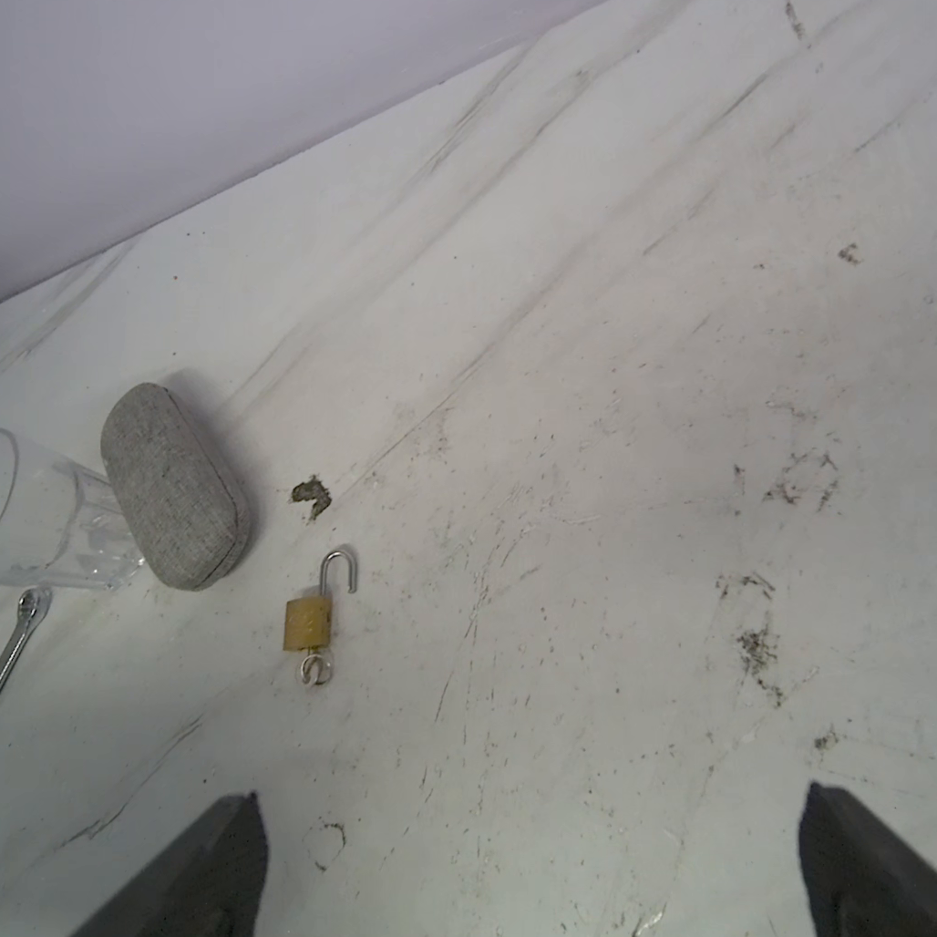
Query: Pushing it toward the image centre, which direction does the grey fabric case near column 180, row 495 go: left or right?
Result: Right
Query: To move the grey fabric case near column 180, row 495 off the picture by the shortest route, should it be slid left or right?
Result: Left
